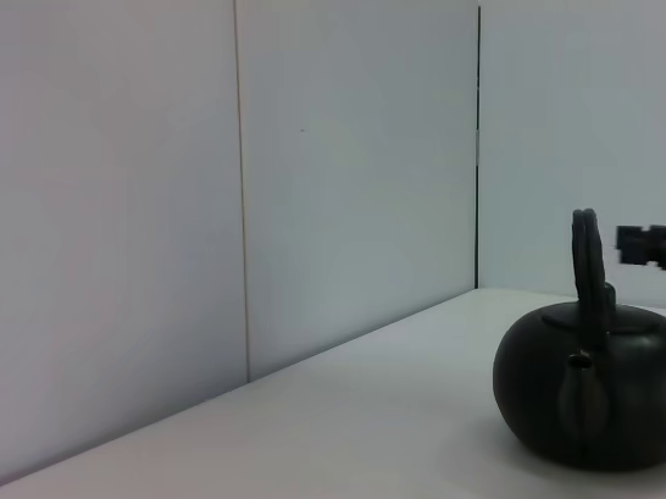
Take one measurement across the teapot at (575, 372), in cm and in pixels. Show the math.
Physical size ≈ 11.4 cm
Edge pixels: (508, 425), (652, 312)
Apparent size = √((652 − 508)² + (425 − 312)²) = 183 px
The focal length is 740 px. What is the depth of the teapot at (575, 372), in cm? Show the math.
Distance = focal length × physical size ÷ apparent size = 740 × 11.4 ÷ 183 = 46.1 cm
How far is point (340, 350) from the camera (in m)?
0.714
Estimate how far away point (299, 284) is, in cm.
68.4
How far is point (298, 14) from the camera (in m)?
0.643
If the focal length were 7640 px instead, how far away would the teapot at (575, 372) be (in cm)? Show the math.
Distance = focal length × physical size ÷ apparent size = 7640 × 11.4 ÷ 183 = 475.9 cm
